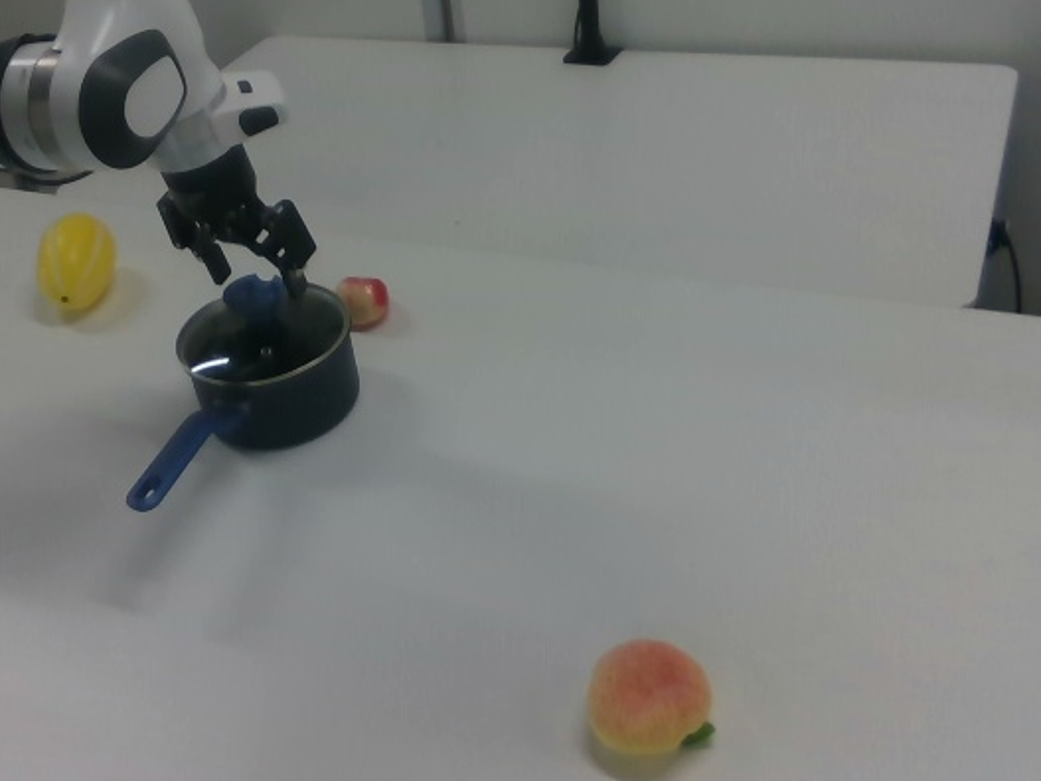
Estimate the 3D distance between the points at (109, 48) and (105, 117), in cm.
5.3
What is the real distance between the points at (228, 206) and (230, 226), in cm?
3.0
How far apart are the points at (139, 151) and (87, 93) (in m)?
0.060
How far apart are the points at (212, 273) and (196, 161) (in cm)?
17.8
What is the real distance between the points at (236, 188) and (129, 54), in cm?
18.3
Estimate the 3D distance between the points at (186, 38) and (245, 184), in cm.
14.8
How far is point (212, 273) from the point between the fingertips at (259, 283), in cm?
4.7
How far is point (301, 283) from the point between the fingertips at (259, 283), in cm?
5.9
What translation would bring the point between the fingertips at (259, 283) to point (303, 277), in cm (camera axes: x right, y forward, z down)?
4.5, -3.9, -0.5
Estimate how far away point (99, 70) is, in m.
0.857
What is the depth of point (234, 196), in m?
1.030
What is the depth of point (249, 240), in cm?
106.3
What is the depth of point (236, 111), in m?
0.983
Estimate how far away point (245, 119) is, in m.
0.990
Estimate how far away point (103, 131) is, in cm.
86.1
